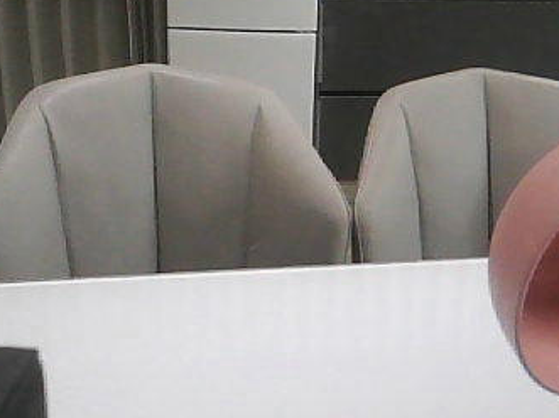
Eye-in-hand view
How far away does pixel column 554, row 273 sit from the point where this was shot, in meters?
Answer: 0.396m
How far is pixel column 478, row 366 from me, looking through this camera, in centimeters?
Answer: 71.7cm
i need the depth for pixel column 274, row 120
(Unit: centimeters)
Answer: 118.9cm
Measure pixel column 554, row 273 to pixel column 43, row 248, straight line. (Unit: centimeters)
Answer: 84.1cm
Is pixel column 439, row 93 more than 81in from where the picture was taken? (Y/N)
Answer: N
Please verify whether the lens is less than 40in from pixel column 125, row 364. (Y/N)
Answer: Y
